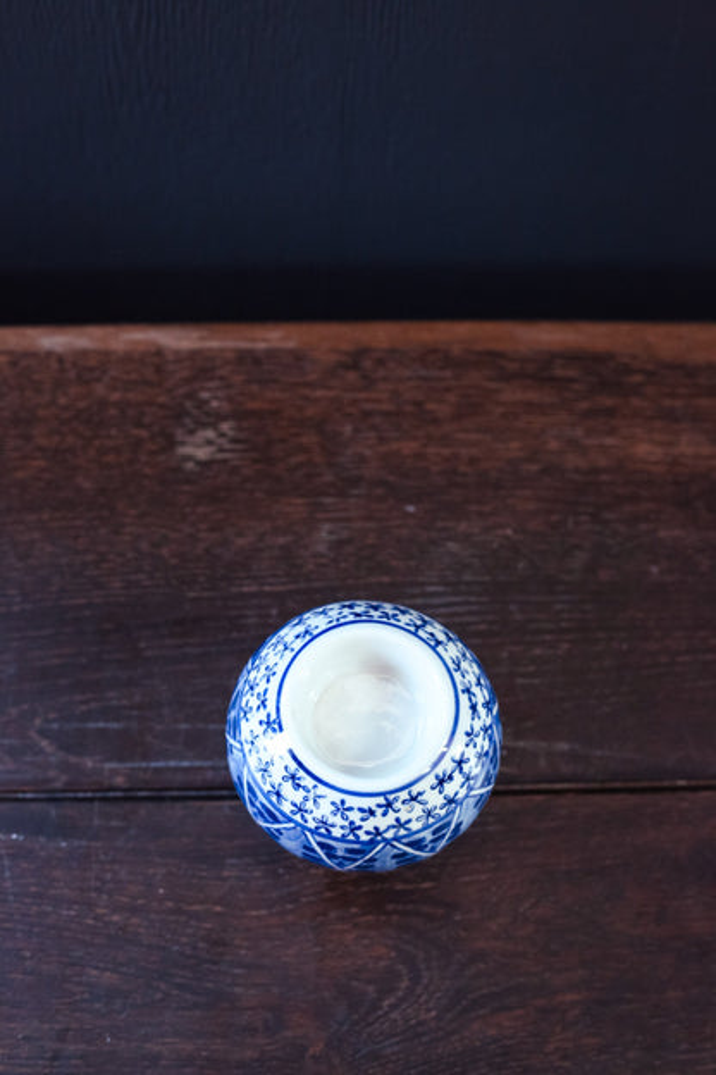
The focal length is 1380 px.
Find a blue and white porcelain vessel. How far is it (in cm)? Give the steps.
Position in the image: (364, 736)
Opposite edges: (229, 715), (498, 757)
Span in the image = √((498 − 229)² + (757 − 715)²) = 272 px
Real span ≈ 9.0 cm
Distance from the camera = focal length × real span / span in the image = 1380 × 9.0 / 272 = 45.7 cm
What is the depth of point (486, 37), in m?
0.624
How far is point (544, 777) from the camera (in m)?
0.525
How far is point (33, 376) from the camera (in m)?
0.609
